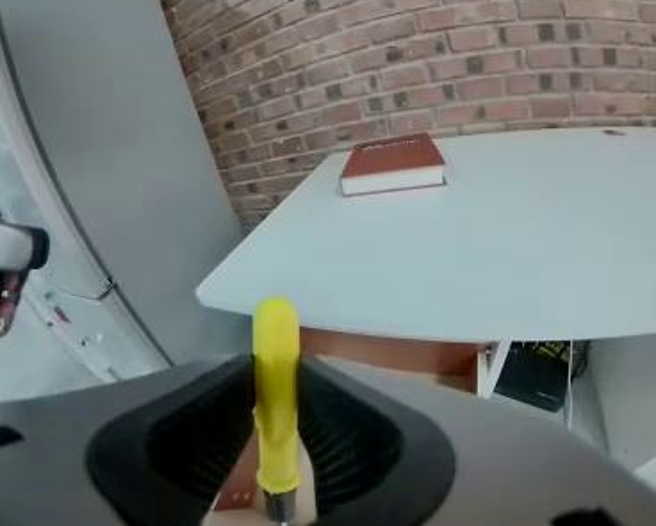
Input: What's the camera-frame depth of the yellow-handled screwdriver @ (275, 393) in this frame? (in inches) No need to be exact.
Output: Roughly 4 inches.
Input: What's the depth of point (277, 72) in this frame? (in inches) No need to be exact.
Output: Roughly 25 inches.
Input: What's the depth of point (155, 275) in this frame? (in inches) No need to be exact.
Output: Roughly 24 inches.
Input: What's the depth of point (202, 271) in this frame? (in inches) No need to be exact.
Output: Roughly 31 inches.
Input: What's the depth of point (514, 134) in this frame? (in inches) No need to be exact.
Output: Roughly 23 inches.
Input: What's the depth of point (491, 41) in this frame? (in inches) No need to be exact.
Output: Roughly 19 inches.
